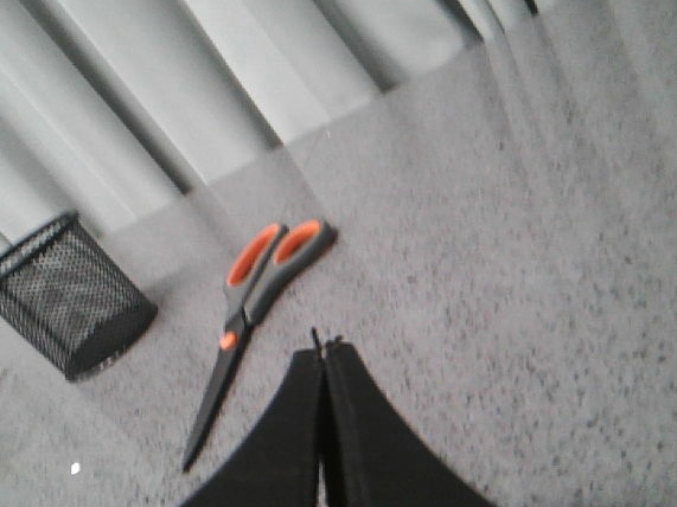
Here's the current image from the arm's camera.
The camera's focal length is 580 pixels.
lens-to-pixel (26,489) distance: 13.2 inches
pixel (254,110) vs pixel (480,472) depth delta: 20.0 inches
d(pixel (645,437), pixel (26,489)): 12.7 inches
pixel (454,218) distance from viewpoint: 12.5 inches
